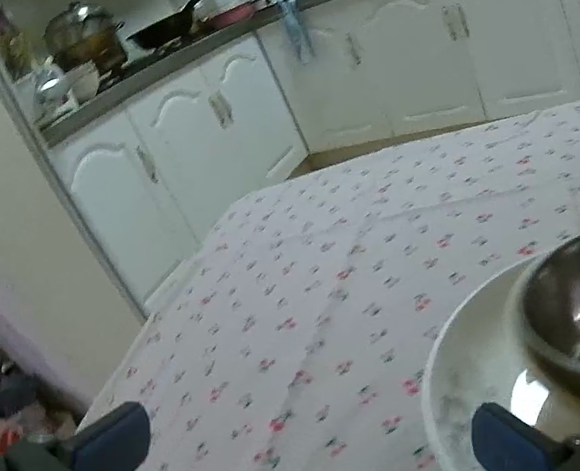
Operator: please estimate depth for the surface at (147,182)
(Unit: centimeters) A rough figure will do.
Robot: 144
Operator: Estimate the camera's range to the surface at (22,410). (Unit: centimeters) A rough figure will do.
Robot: 103
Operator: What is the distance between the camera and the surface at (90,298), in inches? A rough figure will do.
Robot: 39
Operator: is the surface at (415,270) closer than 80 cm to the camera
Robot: Yes
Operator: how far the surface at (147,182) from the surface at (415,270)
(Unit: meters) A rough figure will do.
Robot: 1.20
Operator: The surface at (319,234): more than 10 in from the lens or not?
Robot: Yes
